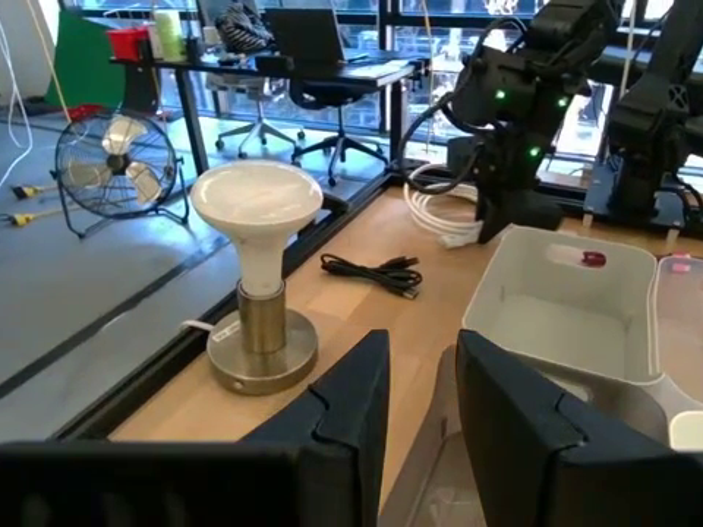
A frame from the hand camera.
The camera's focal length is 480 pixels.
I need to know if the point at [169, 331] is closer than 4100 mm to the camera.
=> Yes
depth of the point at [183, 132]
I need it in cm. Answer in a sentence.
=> From the viewpoint of this photo, the point at [183, 132] is 343 cm away.
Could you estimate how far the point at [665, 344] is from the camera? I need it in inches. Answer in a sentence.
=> In this image, the depth of the point at [665, 344] is roughly 17 in.
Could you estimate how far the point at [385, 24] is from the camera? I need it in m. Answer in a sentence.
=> The distance between the lens and the point at [385, 24] is 3.30 m.
